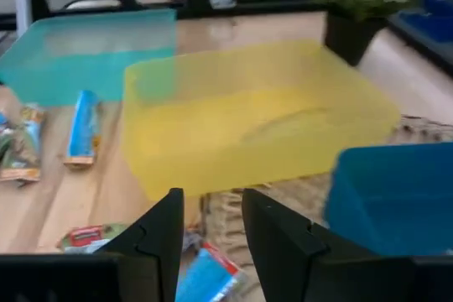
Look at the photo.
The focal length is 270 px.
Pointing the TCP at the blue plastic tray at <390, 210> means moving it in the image down.
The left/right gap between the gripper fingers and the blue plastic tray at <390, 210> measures 18 cm to the right.
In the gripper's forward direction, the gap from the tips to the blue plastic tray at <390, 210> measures 12 cm.
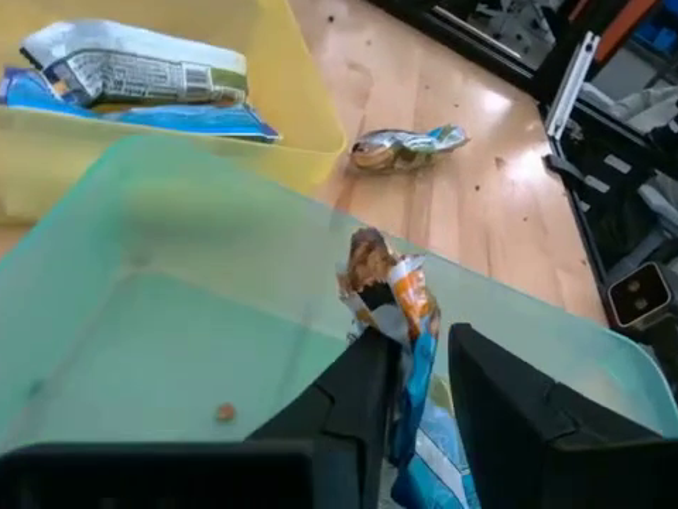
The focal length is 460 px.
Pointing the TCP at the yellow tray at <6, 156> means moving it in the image up.
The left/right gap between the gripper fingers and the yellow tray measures 14 cm to the left.
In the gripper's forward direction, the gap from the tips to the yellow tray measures 7 cm.
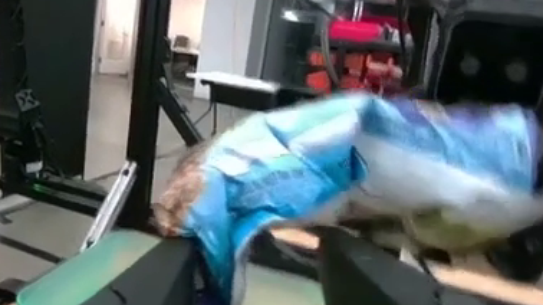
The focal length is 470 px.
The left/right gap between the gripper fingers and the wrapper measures 5 cm to the right.
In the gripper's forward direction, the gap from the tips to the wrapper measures 3 cm.
